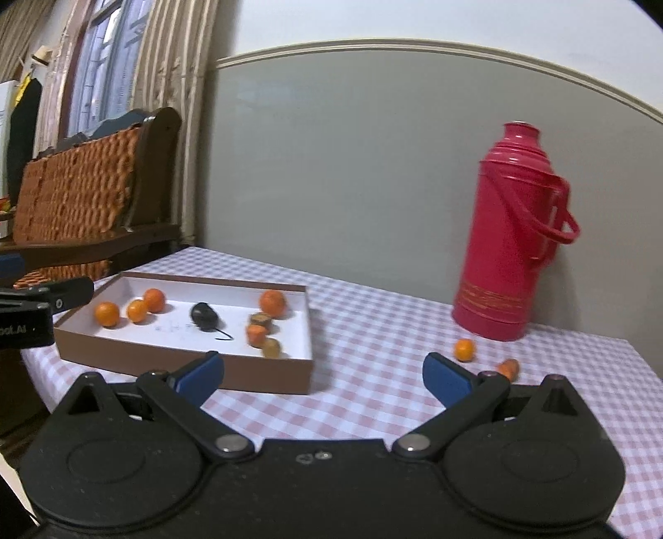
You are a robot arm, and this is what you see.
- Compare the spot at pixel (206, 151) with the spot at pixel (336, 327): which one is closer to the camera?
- The spot at pixel (336, 327).
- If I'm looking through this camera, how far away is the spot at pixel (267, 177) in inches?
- 28.6 inches.
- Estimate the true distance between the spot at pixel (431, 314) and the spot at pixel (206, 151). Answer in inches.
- 28.4 inches.
